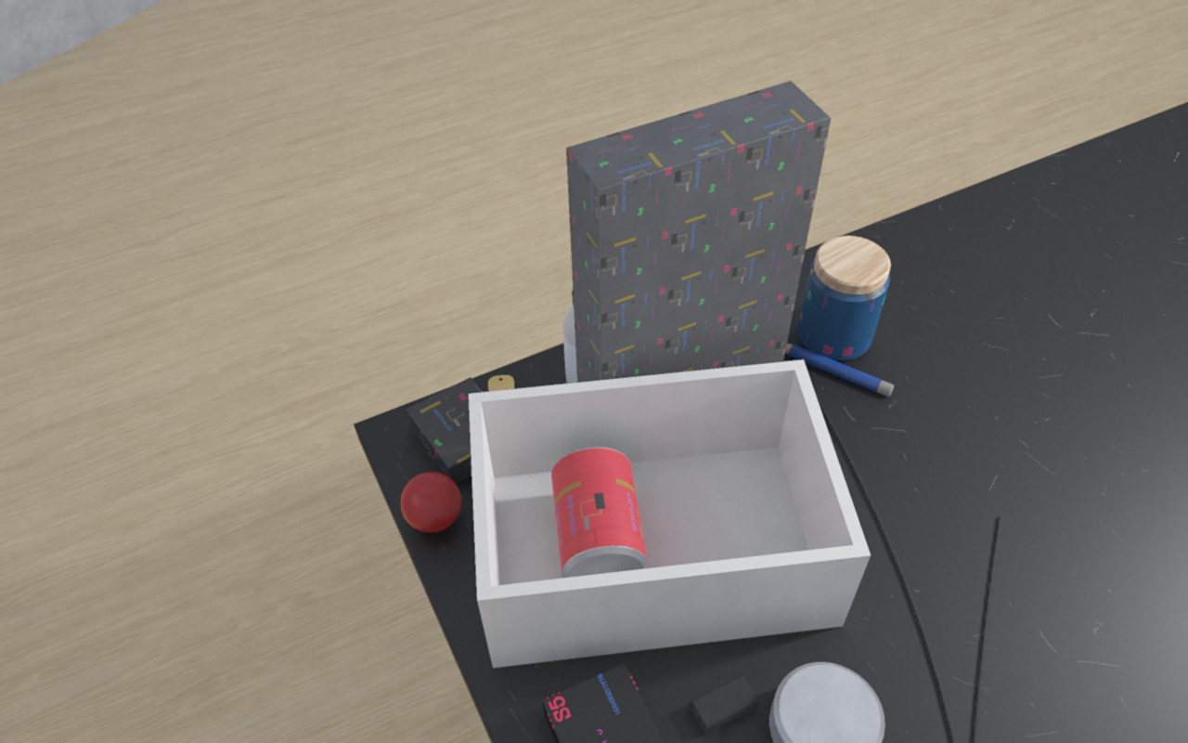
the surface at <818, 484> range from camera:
32.5 in
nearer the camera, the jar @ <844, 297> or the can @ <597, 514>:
The can
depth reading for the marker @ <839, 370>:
39.5 in
